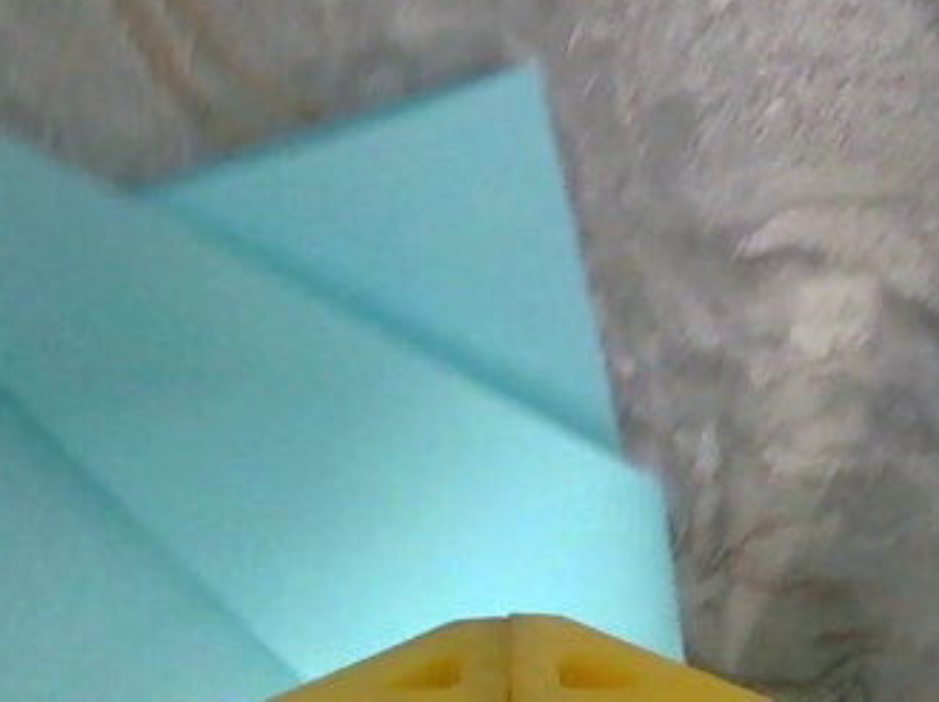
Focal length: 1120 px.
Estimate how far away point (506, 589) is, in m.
0.15
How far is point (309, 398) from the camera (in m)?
0.13
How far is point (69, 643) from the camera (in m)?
0.12
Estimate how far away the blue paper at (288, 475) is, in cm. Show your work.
Physical size ≈ 3.6 cm
Endpoints: (223, 599), (368, 327)
Size in the image = √((368 − 223)² + (599 − 327)²) = 308 px
Depth = focal length × physical size / size in the image = 1120 × 3.6 / 308 = 13.1 cm
